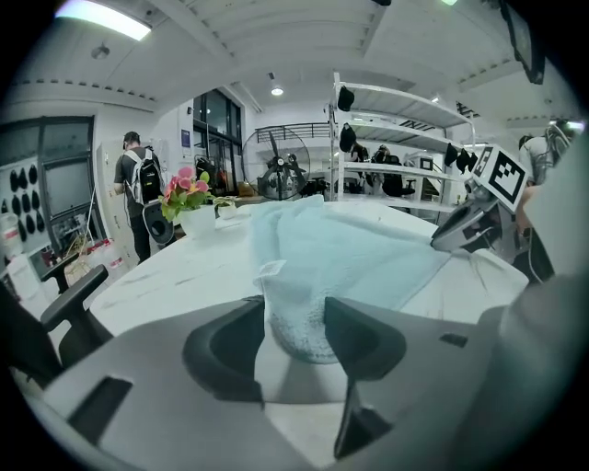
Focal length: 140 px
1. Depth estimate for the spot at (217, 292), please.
0.13 m
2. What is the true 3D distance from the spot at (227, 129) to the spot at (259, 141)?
5.32 m
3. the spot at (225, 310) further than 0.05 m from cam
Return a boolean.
True
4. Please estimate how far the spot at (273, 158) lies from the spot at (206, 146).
4.00 m
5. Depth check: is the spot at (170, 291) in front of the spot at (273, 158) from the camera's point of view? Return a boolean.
True
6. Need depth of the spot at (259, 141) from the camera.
1.24 m
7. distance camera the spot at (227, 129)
4.64 m
